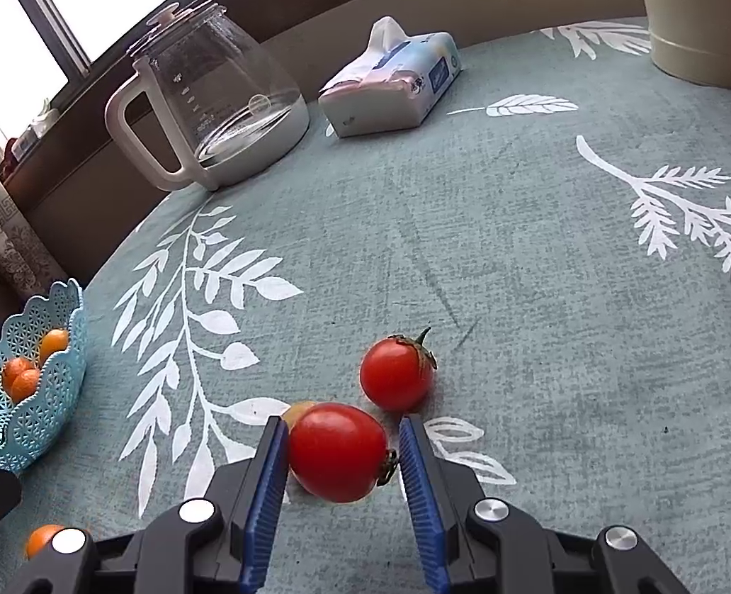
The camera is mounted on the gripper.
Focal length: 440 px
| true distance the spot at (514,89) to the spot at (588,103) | 3.2 inches |
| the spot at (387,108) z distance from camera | 13.5 inches |
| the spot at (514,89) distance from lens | 12.7 inches |
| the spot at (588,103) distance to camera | 10.2 inches |
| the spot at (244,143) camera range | 16.8 inches |
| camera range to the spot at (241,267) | 11.7 inches |
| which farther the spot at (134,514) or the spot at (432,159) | The spot at (432,159) |
